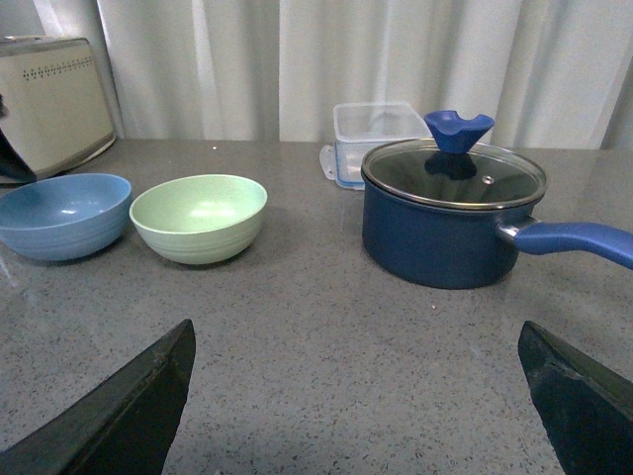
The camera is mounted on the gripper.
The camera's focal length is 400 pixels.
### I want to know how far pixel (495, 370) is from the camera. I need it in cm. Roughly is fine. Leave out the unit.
27

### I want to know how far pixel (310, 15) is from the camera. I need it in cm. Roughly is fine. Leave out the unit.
62

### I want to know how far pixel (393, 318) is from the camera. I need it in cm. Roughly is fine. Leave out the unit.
32

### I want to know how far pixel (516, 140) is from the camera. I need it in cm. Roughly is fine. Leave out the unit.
73

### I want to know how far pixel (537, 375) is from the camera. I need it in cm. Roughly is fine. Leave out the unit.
9

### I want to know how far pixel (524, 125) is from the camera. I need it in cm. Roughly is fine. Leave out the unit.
71

